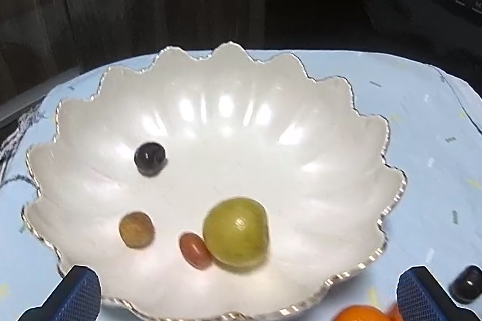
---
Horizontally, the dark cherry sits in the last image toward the left.
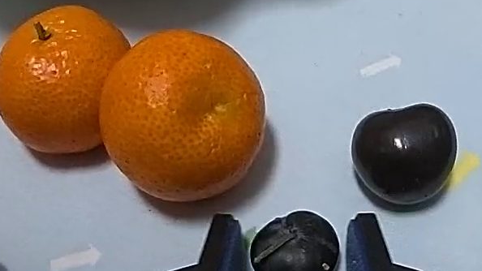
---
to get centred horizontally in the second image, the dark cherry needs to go left.
